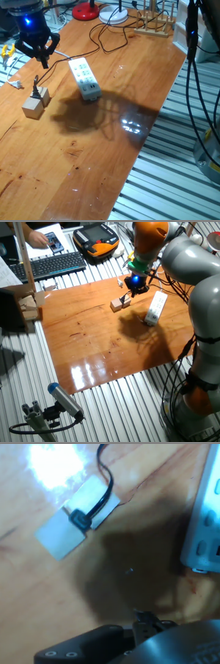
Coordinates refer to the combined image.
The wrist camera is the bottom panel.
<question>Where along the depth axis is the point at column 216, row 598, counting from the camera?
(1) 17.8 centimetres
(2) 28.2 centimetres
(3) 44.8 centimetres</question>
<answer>3</answer>
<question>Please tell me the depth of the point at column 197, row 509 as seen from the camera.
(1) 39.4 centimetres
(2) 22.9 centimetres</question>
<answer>1</answer>
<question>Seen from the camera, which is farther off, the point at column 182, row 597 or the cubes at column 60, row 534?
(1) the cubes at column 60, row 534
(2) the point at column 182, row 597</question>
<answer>2</answer>
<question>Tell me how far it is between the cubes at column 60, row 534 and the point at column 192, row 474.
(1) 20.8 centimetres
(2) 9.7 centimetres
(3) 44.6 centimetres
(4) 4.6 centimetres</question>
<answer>1</answer>
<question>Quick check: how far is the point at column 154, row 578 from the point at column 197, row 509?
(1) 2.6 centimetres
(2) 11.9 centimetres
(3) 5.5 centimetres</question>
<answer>2</answer>
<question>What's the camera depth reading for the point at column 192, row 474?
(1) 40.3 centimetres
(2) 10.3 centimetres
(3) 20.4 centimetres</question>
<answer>1</answer>
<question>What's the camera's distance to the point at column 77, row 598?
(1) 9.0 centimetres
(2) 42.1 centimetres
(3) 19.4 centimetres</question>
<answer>2</answer>
